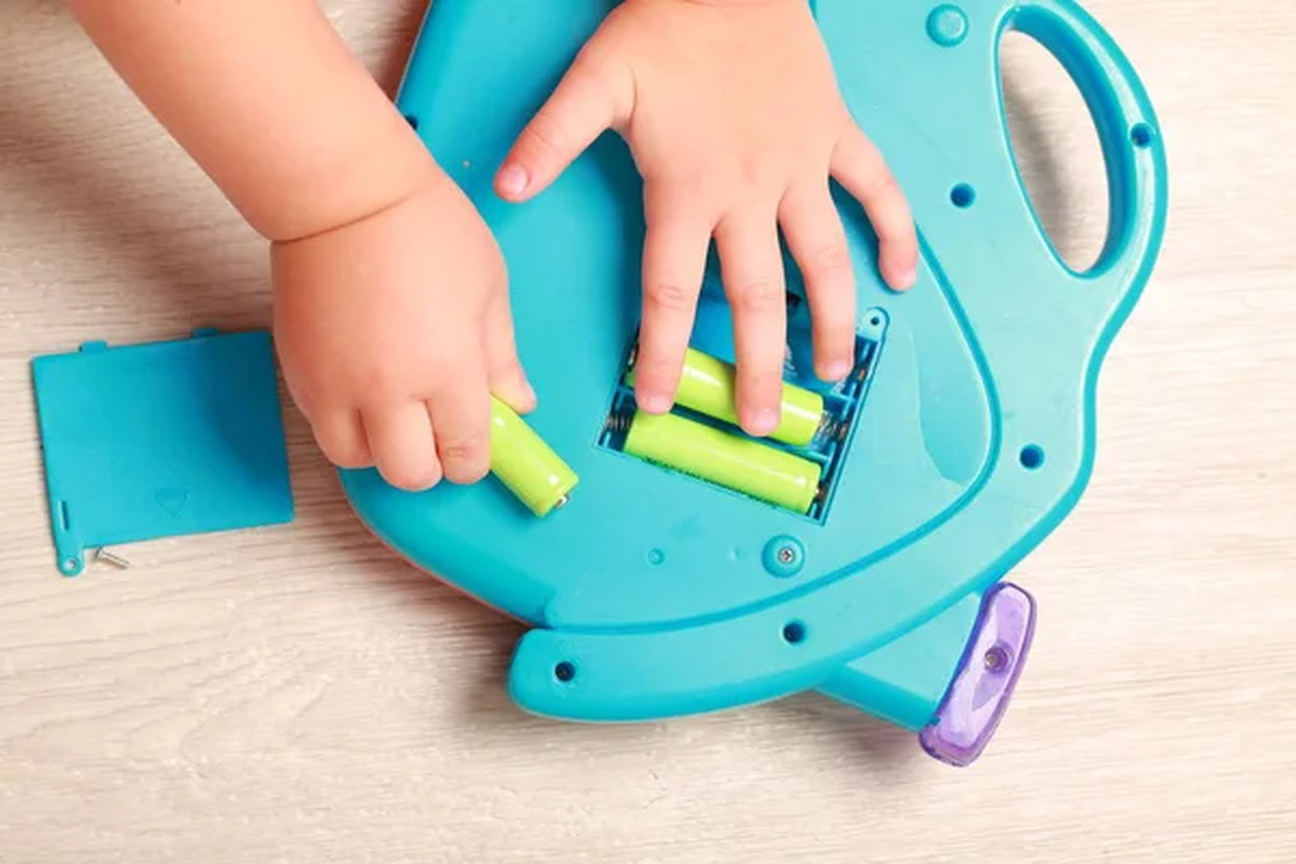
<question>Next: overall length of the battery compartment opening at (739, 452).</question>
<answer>Maybe 0.061m.</answer>
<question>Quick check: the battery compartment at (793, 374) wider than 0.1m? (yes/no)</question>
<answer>no</answer>
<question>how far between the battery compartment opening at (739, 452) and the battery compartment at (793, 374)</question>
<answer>Straight line: 0.025m.</answer>
